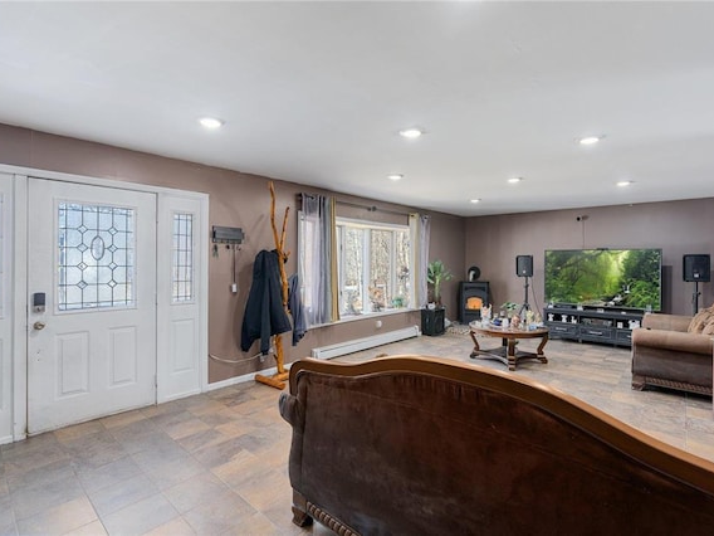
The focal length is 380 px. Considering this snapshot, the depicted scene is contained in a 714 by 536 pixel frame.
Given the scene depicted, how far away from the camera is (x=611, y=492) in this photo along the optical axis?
41.5 inches

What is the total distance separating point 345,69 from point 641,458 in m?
2.07

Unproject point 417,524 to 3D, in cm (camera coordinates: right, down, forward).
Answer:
(24, 101, 148)

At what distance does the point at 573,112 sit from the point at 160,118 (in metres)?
2.92

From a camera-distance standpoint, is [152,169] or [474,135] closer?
[474,135]

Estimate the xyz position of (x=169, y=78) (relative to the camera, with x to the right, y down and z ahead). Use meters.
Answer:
(-1.06, -1.07, 2.17)

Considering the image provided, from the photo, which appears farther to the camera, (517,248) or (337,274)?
(517,248)

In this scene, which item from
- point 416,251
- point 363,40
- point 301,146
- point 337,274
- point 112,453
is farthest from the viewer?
point 416,251

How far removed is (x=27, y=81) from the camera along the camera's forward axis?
2244 mm

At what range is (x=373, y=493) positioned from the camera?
1.63 m

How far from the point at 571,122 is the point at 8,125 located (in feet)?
13.8

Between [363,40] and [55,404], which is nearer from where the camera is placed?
[363,40]

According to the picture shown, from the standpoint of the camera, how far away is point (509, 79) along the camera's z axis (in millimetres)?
2104

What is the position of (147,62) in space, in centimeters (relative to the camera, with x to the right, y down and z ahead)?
(-108, -107, 200)

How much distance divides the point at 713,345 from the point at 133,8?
4.94 meters

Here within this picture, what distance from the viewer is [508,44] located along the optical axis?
1.76 m

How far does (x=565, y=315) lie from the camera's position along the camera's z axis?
6552mm

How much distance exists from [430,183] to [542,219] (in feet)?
12.1

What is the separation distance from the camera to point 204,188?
4060 mm

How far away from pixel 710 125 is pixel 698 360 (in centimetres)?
233

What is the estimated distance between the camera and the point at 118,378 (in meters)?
3.54

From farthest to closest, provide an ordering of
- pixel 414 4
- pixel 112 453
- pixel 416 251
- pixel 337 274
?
1. pixel 416 251
2. pixel 337 274
3. pixel 112 453
4. pixel 414 4

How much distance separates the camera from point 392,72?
205 cm
